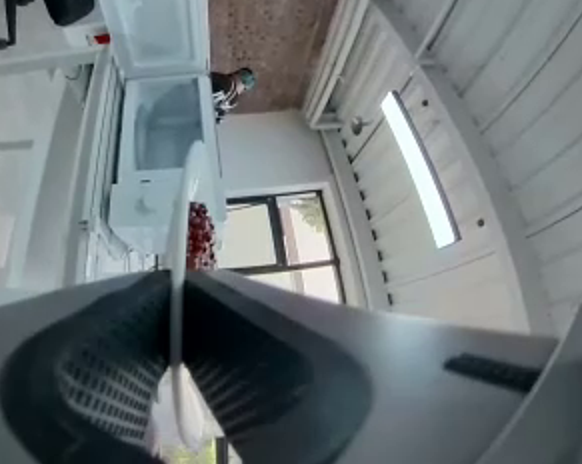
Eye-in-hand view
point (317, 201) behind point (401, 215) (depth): 0.89 metres
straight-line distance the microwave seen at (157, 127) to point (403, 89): 2.45 metres
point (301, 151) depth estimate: 3.84 metres
